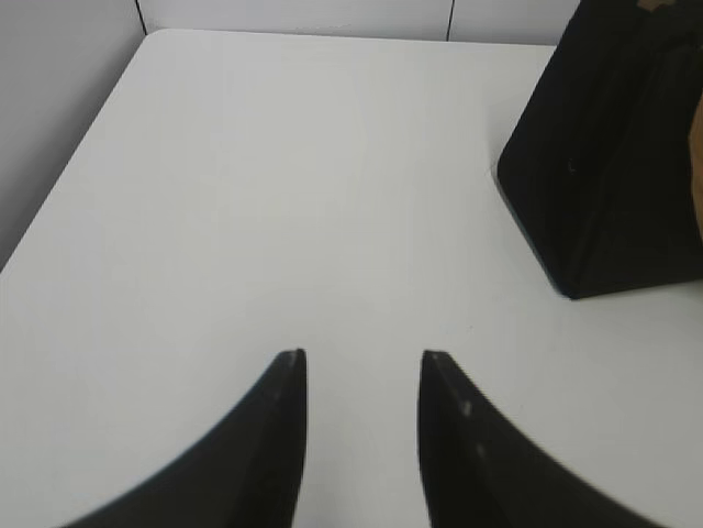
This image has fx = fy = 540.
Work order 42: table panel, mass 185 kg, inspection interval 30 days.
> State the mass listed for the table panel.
185 kg
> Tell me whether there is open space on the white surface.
Yes, plenty.
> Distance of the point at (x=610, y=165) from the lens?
The depth is 353 mm.
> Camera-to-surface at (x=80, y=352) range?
Estimated at 390 mm.
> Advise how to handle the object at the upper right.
Move in slowly and grip it gently, since only part of it is in view.
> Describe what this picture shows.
A mostly bare white tabletop is seen past two dark gripper fingers, with a black angular object at the upper right.
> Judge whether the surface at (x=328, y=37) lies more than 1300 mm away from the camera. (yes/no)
No.
